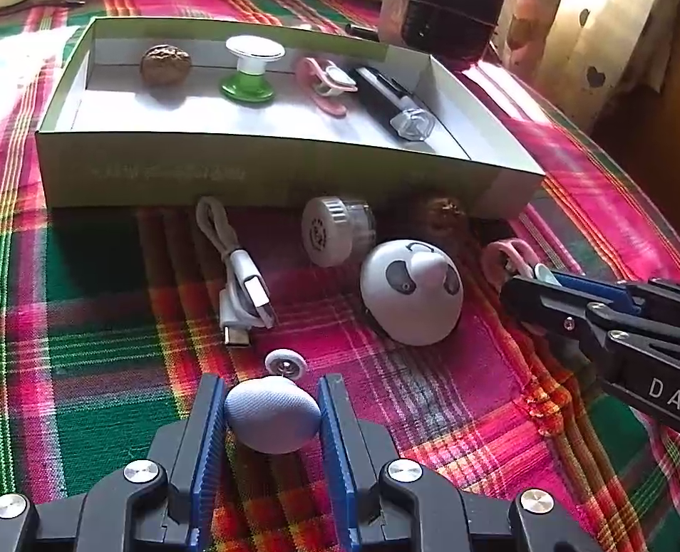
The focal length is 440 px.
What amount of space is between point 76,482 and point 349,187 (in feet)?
0.492

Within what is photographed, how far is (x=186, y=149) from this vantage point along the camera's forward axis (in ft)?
0.479

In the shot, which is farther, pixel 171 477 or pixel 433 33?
pixel 433 33

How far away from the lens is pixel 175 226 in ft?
0.533

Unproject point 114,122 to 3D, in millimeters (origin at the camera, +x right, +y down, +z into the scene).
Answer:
(-112, -79, 191)

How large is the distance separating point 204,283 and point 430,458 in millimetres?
99

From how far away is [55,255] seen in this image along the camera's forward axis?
0.445 feet

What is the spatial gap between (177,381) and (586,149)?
0.460 m

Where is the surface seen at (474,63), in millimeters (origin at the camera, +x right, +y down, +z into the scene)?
(143, -213, 395)

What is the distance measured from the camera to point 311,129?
23.7 cm

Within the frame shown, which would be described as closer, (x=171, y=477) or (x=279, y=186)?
(x=171, y=477)

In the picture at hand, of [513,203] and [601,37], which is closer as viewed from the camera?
[513,203]

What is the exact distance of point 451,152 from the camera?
26.9 centimetres

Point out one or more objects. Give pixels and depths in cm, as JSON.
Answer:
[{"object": "blue-grey cap", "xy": [271, 422], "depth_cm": 10.4}]

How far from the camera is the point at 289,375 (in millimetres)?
130

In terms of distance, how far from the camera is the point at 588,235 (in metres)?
0.273

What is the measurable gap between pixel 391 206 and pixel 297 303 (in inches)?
2.82

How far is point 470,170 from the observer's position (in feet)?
0.647
